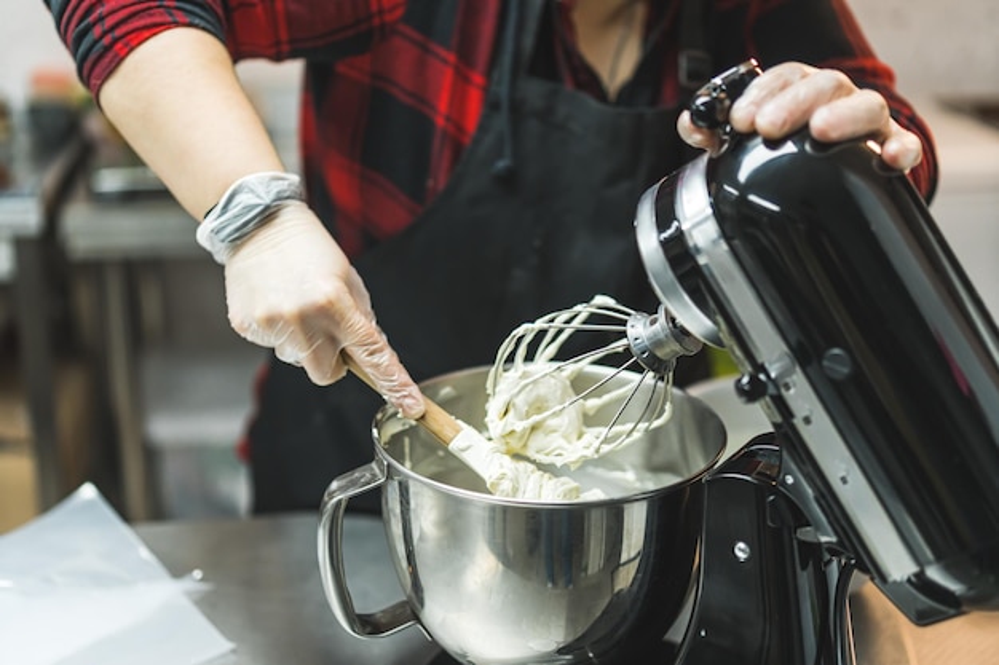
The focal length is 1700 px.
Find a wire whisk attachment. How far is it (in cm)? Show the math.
Pixel: (562, 393)
Endpoints: (487, 424), (688, 334)
Apparent size = sqrt((688 - 487)^2 + (424 - 334)^2) = 220 px
Physical size: about 14.9 cm
Distance from the camera = focal length * physical size / apparent size = 1700 * 14.9 / 220 = 115.1 cm
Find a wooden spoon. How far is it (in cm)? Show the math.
Pixel: (485, 453)
Endpoints: (342, 354), (597, 495)
Apparent size = sqrt((597 - 342)^2 + (495 - 354)^2) = 291 px
Physical size: about 18.8 cm
Distance from the camera = focal length * physical size / apparent size = 1700 * 18.8 / 291 = 109.8 cm
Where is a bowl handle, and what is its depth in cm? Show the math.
Pixel: (335, 557)
Endpoints: (340, 476), (366, 637)
Apparent size = sqrt((366 - 340)^2 + (637 - 476)^2) = 163 px
Physical size: about 10.3 cm
Distance from the camera = focal length * physical size / apparent size = 1700 * 10.3 / 163 = 107.4 cm
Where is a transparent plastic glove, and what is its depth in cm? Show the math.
Pixel: (311, 305)
Endpoints: (248, 238), (415, 417)
Apparent size = sqrt((415 - 248)^2 + (417 - 238)^2) = 245 px
Physical size: about 15.9 cm
Distance from the camera = focal length * physical size / apparent size = 1700 * 15.9 / 245 = 110.3 cm
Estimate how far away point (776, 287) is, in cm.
91.0
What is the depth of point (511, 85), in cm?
138.5
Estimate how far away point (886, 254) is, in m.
0.902
